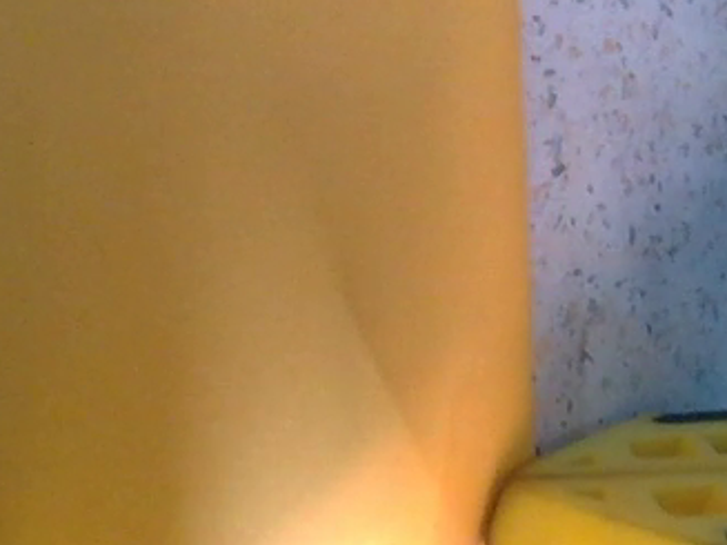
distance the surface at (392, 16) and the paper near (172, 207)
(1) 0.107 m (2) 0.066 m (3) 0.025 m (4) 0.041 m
(4)

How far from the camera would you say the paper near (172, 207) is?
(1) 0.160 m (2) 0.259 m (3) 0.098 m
(3)

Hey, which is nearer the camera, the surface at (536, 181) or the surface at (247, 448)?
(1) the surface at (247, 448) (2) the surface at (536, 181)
(1)

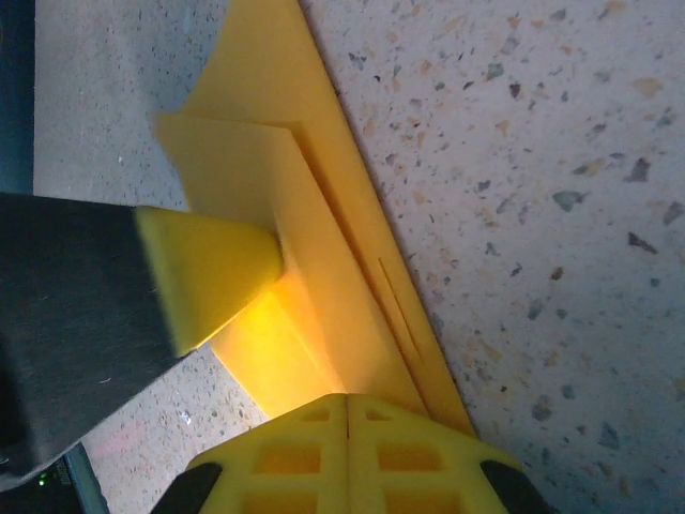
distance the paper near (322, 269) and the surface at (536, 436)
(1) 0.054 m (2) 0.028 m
(1)

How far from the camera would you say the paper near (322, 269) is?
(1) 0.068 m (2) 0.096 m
(2)

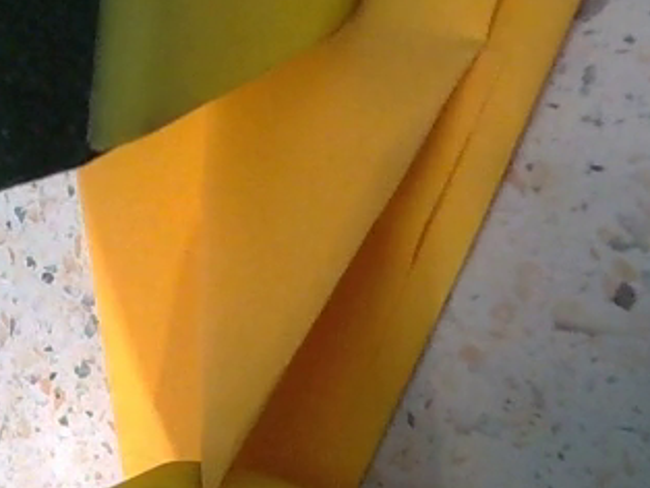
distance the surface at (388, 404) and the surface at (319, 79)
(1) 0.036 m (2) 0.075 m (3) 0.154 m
(1)

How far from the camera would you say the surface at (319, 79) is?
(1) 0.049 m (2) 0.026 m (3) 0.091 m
(3)

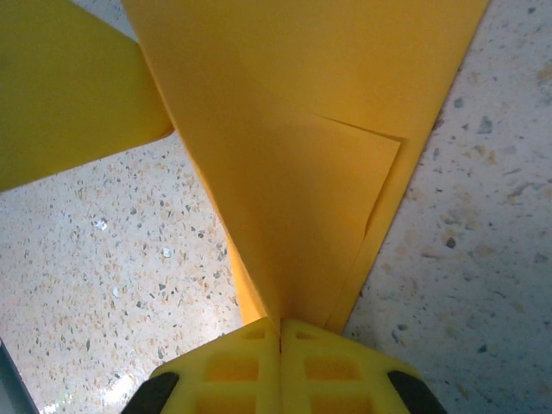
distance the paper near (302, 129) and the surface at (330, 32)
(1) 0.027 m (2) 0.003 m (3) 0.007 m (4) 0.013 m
(1)

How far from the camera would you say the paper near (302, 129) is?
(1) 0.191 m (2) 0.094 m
(2)

